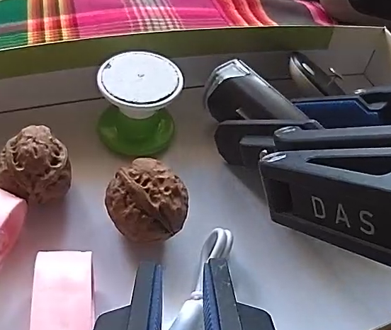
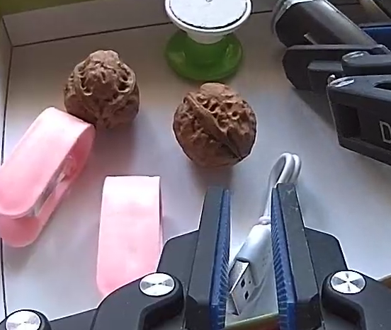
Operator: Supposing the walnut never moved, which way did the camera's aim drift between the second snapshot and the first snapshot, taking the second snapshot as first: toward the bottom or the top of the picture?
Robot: the top
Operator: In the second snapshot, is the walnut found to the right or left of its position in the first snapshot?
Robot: right
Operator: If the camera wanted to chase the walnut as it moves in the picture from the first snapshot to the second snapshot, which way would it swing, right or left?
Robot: right
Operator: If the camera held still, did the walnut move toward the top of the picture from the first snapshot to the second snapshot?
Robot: yes
